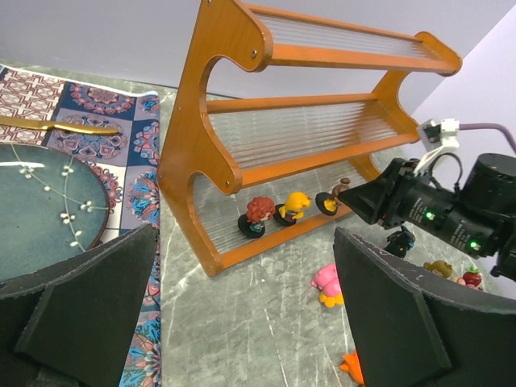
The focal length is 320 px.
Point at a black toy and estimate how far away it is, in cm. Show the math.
Pixel: (399, 239)
Endpoints: (390, 234), (409, 250)
Size in the image = sqrt((409 - 390)**2 + (250 - 234)**2) = 25 px
Actual size ~ 5.0 cm
Distance from the camera = focal length * actual size / size in the image = 320 * 5.0 / 25 = 64.0 cm
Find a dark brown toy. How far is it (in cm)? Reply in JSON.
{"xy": [334, 198], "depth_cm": 52.2}
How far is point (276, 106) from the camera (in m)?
0.494
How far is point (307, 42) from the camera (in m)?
0.344
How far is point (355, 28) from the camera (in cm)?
45.1
